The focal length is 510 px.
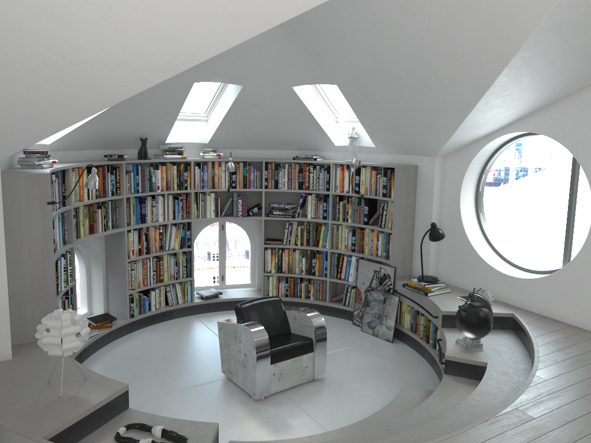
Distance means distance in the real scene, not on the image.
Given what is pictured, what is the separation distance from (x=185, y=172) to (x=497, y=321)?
3977 millimetres

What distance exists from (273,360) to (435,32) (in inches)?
122

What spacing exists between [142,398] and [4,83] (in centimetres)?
308

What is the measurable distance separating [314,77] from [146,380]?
352cm

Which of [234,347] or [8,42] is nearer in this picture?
[8,42]

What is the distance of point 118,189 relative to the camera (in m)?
5.83

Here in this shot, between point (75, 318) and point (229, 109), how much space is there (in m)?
3.46

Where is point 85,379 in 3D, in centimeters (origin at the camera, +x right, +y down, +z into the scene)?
(-145, 120, 352)

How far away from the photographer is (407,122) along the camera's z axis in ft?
17.8

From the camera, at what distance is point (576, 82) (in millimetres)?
4345

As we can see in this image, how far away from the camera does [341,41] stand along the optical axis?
4.58 m

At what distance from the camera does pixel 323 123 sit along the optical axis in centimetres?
640

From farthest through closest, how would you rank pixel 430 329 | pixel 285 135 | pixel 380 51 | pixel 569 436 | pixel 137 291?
1. pixel 285 135
2. pixel 137 291
3. pixel 430 329
4. pixel 380 51
5. pixel 569 436

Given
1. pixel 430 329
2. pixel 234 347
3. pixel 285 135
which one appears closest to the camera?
pixel 234 347

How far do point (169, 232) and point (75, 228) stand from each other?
1.40 meters

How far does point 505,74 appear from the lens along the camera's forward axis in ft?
12.7

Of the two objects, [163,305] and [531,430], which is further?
[163,305]

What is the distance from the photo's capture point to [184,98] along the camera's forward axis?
18.6ft

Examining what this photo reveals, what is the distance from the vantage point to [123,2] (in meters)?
2.22

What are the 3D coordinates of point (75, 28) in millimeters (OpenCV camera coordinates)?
(-1000, -809, 2329)

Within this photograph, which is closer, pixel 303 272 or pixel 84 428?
pixel 84 428

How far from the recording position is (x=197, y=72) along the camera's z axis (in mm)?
5312

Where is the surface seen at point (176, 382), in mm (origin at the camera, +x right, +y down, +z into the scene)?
(-1145, 1700, 4940)
